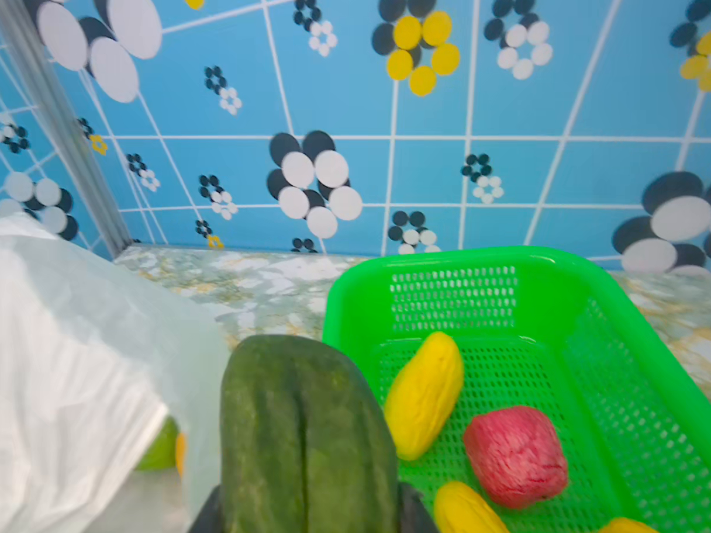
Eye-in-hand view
[request] From this view, does the red fruit at pixel (514,447) appear wider than 0.03 m?
[reply] yes
[request] The spot occupied by the yellow elongated fruit at pixel (424,391) is where the red fruit at pixel (514,447) needs to end up; what move in the camera's left/right, up/down and forward/back directions gets it there? Answer in metres. Count right and up and forward as positive.
[reply] (-0.049, +0.024, +0.059)
